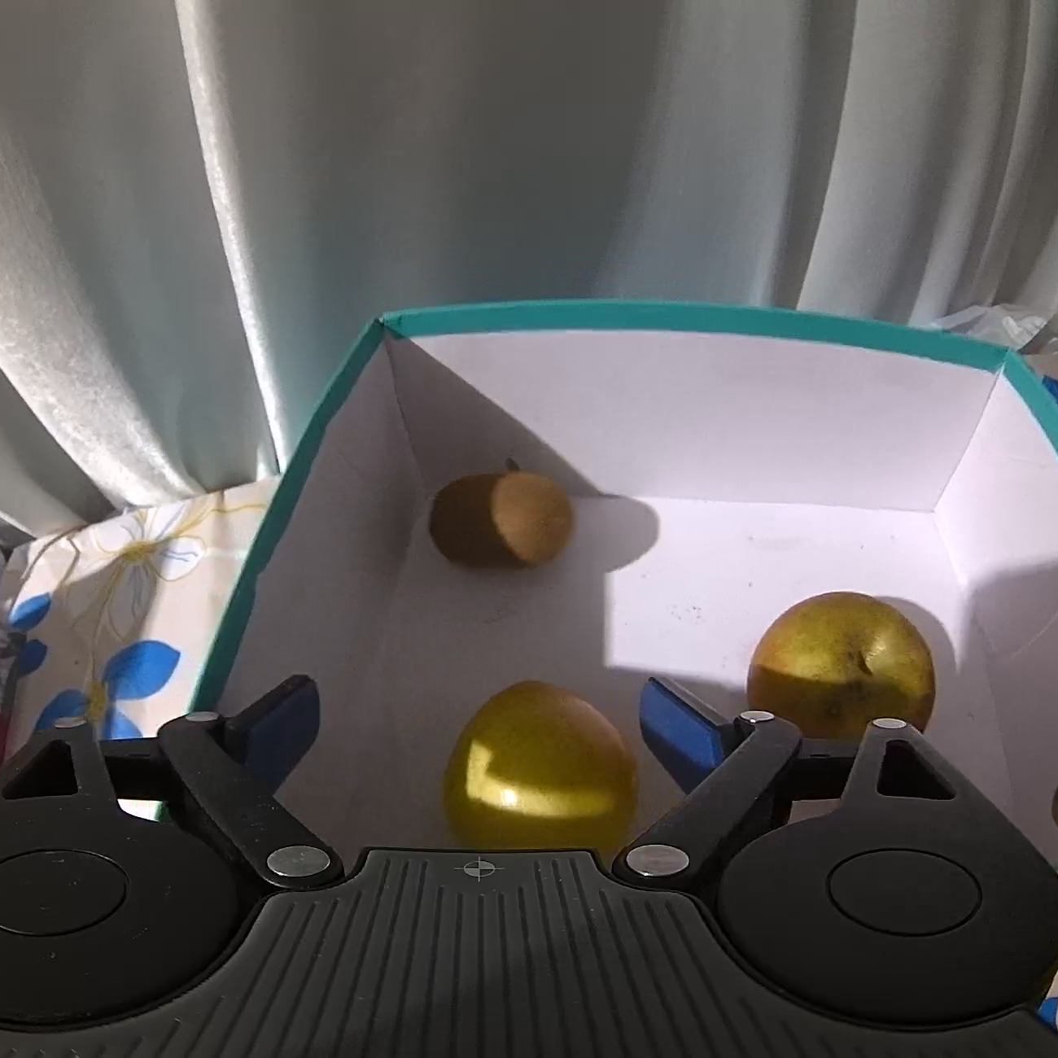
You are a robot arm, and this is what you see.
If the only one of the brown kiwi and the yellow apple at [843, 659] left unmoved is the one nearest the lens, is the yellow apple left unmoved?
yes

If this photo were rotated 90 degrees counterclockwise, would the brown kiwi be above or below the yellow apple?
below

Judging sizes from this photo as if everything were the same distance away, would you overestimate or underestimate the size of the yellow apple relative to the brown kiwi?
overestimate

After rotating the image 180 degrees, is the brown kiwi on the right or left of the yellow apple?
right

